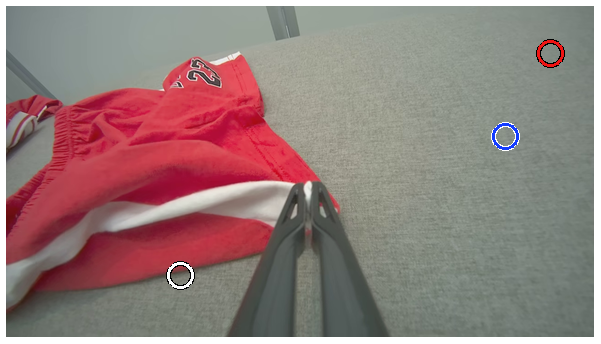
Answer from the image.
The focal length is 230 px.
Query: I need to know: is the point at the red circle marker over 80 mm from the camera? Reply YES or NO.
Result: YES
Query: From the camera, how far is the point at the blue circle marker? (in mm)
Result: 142 mm
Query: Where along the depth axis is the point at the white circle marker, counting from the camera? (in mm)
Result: 134 mm
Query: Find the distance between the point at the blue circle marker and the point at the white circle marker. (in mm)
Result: 220 mm
